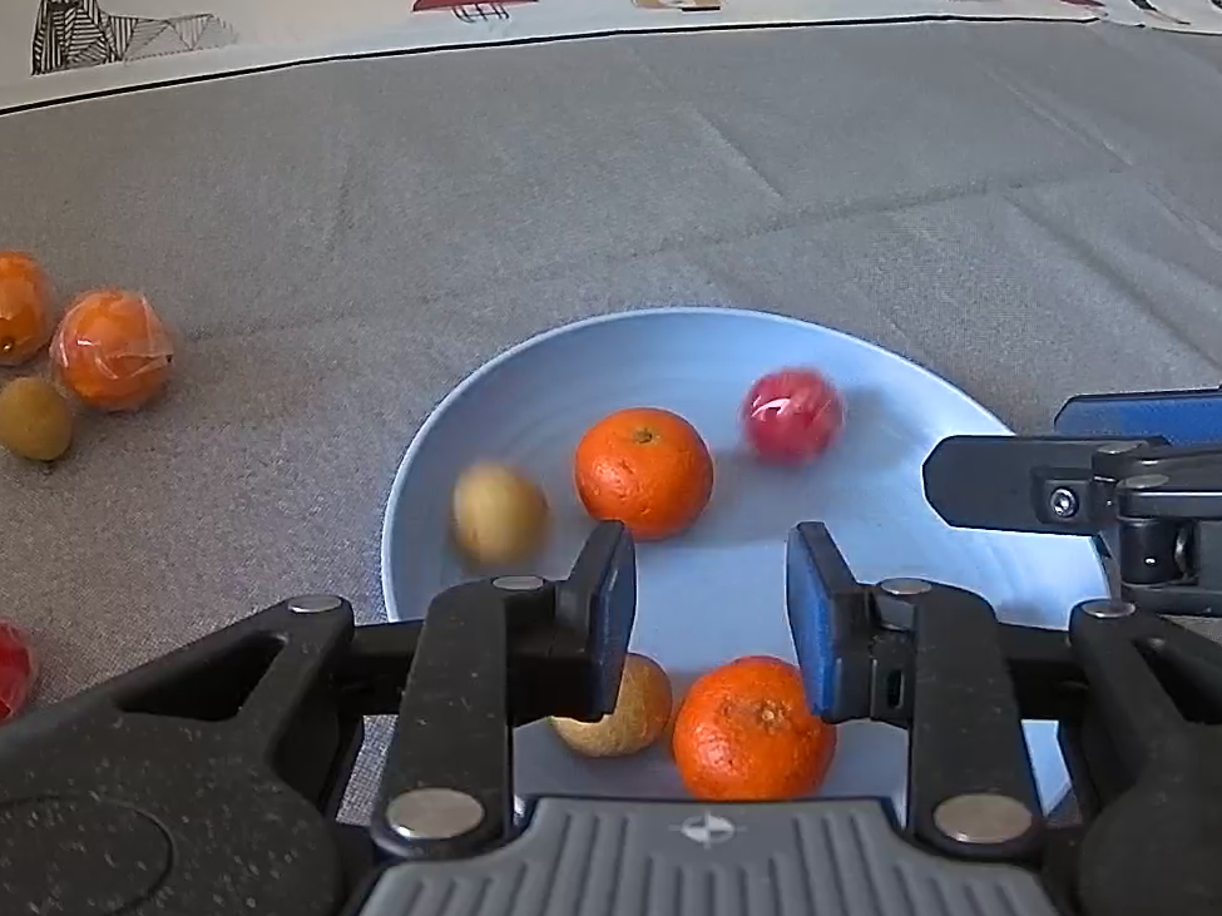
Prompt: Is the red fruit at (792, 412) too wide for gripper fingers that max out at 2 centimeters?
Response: Yes

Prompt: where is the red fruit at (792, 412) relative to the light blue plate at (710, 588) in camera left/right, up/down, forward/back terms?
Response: Right: 2.5 centimeters, up: 4.6 centimeters, forward: 2.9 centimeters

